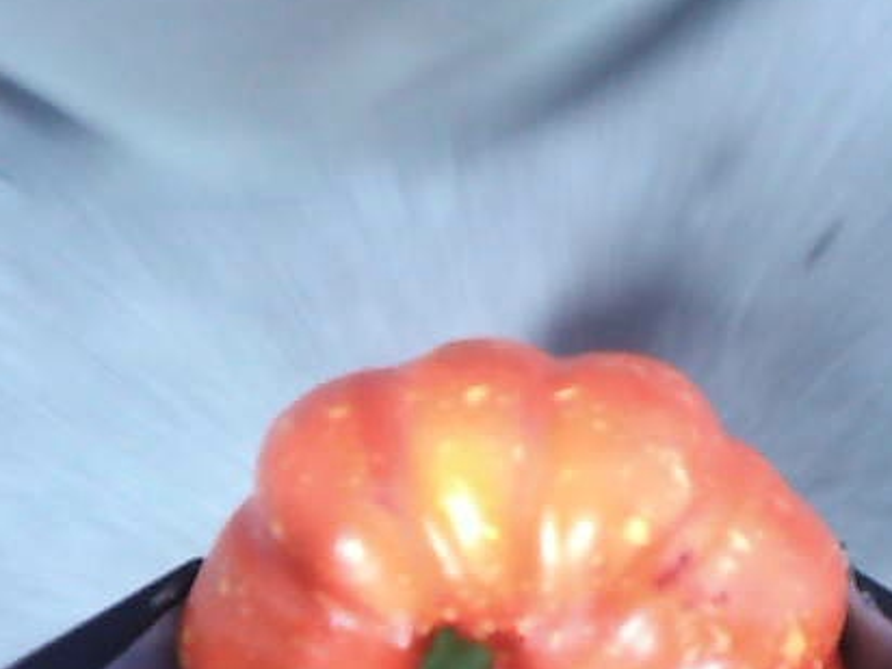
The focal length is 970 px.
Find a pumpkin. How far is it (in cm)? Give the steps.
Position in the image: (525, 639)
Opposite edges: (182, 630), (841, 630)
Span in pixels = 841 - 182 = 659 px
True span ≈ 7.2 cm
Depth = focal length * true span / span in pixels = 970 * 7.2 / 659 = 10.6 cm
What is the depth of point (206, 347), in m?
0.199
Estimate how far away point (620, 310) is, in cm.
19.4
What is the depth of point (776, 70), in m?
0.187
